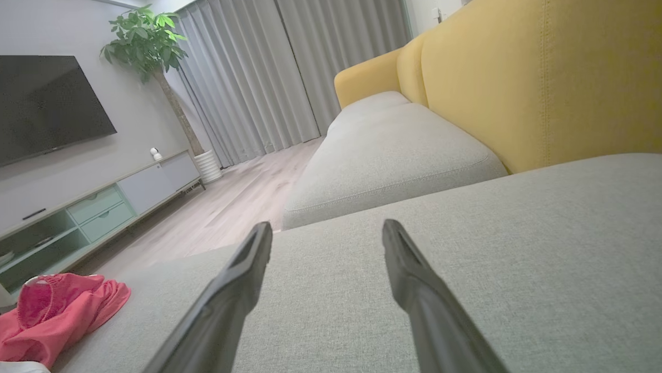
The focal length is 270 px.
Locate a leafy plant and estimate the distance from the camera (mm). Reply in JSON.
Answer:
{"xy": [144, 35], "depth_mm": 2826}

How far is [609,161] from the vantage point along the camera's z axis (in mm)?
393

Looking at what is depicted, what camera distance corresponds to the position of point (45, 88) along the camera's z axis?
6.700ft

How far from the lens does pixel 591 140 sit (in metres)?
0.486

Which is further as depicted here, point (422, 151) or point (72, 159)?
point (72, 159)

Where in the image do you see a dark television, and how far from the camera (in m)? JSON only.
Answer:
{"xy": [28, 108], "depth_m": 1.889}

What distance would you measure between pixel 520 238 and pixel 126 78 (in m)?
3.789

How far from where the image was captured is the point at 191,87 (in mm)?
3849

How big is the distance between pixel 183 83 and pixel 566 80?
432.6 centimetres

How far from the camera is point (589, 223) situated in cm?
27.0

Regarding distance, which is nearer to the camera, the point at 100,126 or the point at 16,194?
the point at 16,194

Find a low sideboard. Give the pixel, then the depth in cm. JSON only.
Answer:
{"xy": [94, 207], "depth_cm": 192.1}

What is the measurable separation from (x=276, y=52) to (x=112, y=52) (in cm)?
178.2

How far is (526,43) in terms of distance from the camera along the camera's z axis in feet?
1.622

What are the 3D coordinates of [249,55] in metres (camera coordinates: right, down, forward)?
(-1.063, -1.700, 3.647)

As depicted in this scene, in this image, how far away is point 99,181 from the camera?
2.361m

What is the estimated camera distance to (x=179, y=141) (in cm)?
349.5

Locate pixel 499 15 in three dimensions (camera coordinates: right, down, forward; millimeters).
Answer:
(338, -343, 570)

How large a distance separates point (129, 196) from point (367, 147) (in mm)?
2233

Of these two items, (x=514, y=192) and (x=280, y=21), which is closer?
(x=514, y=192)
